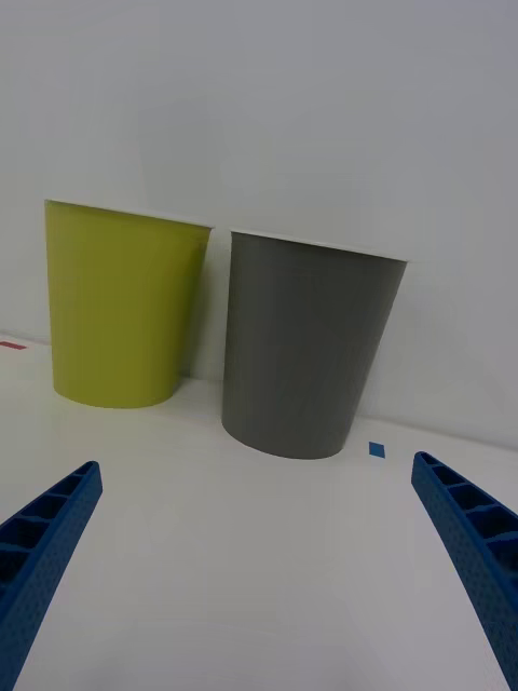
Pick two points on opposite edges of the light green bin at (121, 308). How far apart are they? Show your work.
True span ~ 16.3 cm
Opposite edges: (49, 299), (188, 321)
Apparent span = sqrt((188 - 49)**2 + (321 - 299)**2) = 141 px
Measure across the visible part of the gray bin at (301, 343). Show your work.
True span ~ 16.1 cm
Opposite edges: (227, 338), (370, 363)
Apparent span = sqrt((370 - 227)**2 + (363 - 338)**2) = 145 px
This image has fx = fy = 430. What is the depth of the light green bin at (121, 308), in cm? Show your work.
Depth = focal length * true span / apparent span = 430 * 16.3 / 141 = 49.7 cm
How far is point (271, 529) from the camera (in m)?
0.345
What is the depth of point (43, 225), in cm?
64.3
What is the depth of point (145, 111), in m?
0.570
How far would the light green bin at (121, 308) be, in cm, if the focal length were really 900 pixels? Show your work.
Depth = focal length * true span / apparent span = 900 * 16.3 / 141 = 104.0 cm
